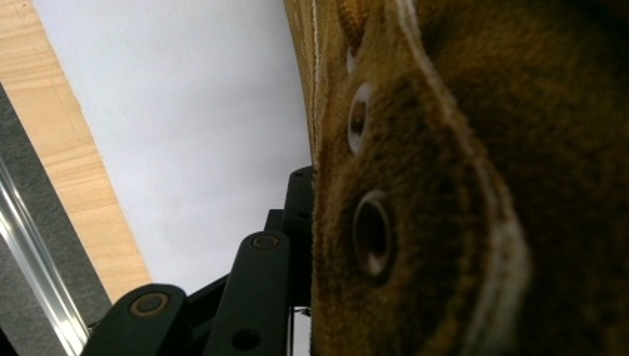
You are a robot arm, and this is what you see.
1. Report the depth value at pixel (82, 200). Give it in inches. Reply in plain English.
The camera is separated from pixel (82, 200) by 7.8 inches.
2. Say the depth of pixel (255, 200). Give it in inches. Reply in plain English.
Along the camera's viewing axis, pixel (255, 200) is 7.3 inches out.
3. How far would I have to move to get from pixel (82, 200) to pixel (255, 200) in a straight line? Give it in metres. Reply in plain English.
The distance from pixel (82, 200) to pixel (255, 200) is 0.112 metres.
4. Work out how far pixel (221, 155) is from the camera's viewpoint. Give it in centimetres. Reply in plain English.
From the viewpoint of this photo, pixel (221, 155) is 17.6 centimetres away.
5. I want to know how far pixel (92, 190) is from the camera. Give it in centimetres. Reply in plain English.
From where the picture was taken, pixel (92, 190) is about 19.7 centimetres away.
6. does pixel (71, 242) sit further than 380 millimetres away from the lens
yes
